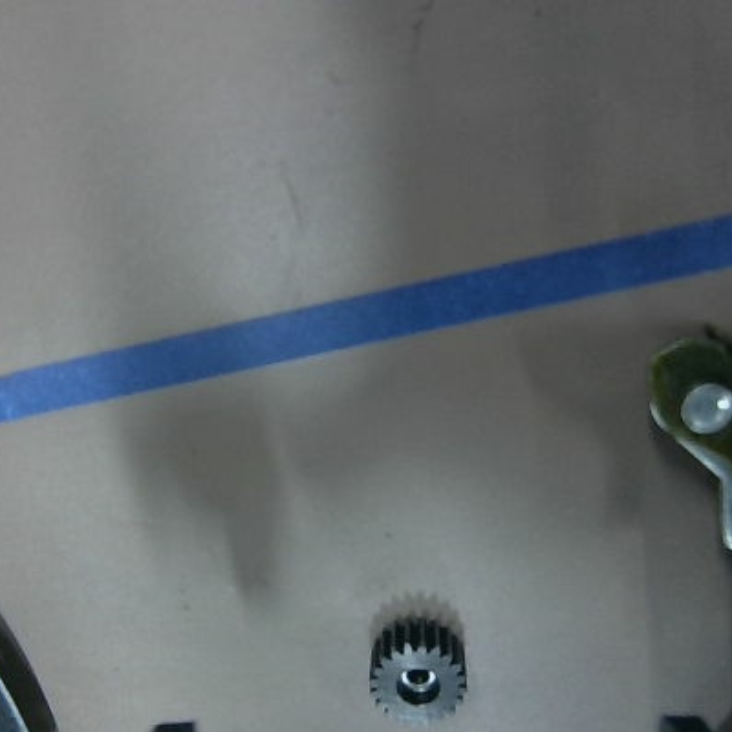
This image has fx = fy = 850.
> I need the width of the tiny black toothed bearing gear. (in inches)
about 0.8 in
> What's the camera's distance to the tiny black toothed bearing gear? (in inches)
about 7.3 in
